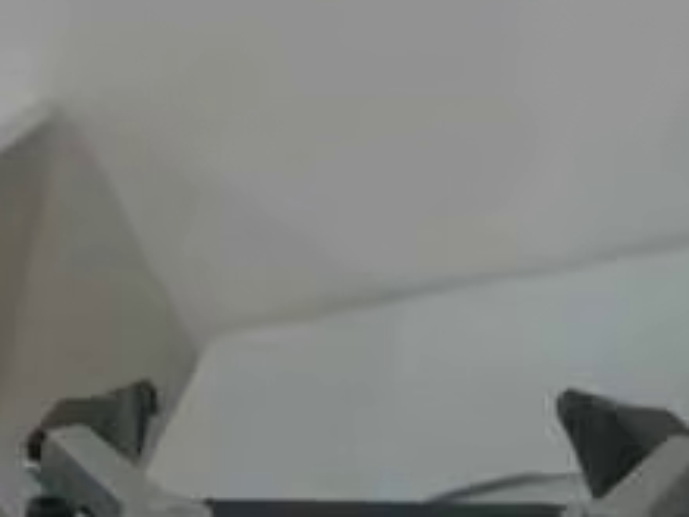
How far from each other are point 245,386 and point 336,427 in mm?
103

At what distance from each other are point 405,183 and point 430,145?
0.107 ft

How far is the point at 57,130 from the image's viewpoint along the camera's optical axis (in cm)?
75.9

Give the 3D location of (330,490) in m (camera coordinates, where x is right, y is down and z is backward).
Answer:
(-0.008, 0.120, -0.555)

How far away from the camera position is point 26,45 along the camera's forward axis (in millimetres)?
741

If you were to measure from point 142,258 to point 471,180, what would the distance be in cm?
25.5

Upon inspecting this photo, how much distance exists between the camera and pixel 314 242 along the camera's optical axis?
75.3 cm

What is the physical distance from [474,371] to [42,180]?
1.194 ft

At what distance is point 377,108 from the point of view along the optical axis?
712mm

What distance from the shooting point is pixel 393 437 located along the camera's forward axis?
58.4cm

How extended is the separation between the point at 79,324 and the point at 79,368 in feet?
0.126

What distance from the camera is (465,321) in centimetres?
68.6

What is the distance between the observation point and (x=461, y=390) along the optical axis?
60.9 cm

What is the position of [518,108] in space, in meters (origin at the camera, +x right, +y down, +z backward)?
(0.117, -0.102, -0.695)

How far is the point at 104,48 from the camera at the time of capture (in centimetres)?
73.1

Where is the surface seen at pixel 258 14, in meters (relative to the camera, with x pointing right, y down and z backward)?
(-0.060, -0.169, -0.703)

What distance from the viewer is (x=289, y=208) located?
2.455 feet

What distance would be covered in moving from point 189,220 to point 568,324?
0.288 m
